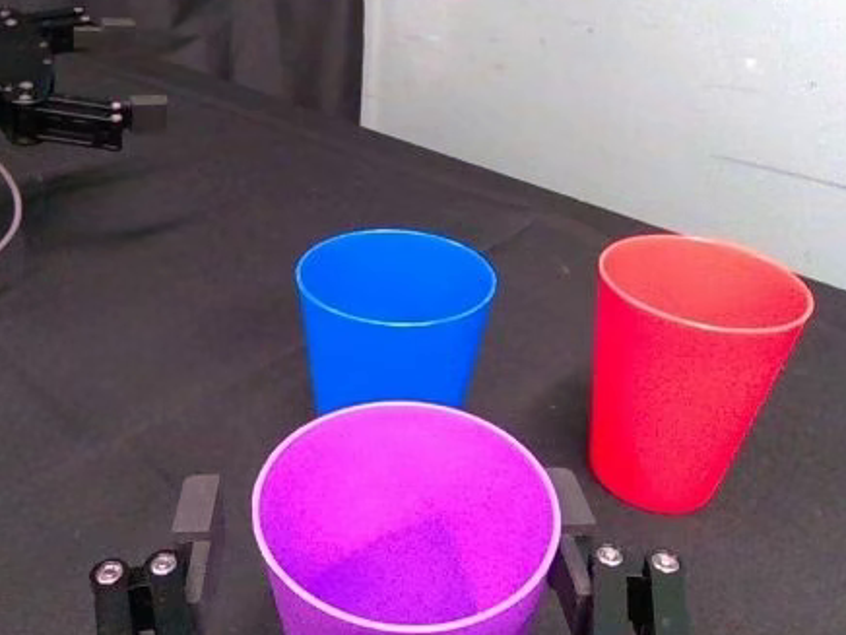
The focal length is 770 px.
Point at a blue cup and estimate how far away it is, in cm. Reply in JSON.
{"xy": [392, 300], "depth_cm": 28.3}
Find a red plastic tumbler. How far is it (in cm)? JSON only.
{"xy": [699, 327], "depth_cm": 21.6}
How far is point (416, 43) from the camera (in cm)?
92.7
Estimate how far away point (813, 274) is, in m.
0.680
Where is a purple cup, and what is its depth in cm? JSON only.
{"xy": [406, 521], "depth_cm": 18.8}
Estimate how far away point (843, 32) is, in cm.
60.8
